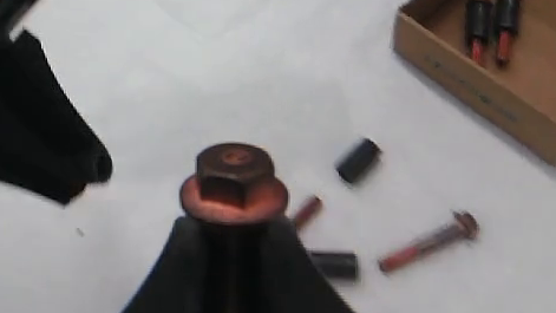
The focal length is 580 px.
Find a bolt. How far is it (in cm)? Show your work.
Location: (465, 228)
Endpoints: (379, 260), (476, 221)
Apparent size = √((476 - 379)² + (260 - 221)²) = 105 px
Physical size ≈ 7.4 cm
Depth = focal length · physical size / apparent size = 580 · 7.4 / 105 = 40.9 cm
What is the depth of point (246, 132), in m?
0.480
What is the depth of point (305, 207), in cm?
44.4
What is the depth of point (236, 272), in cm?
10.6
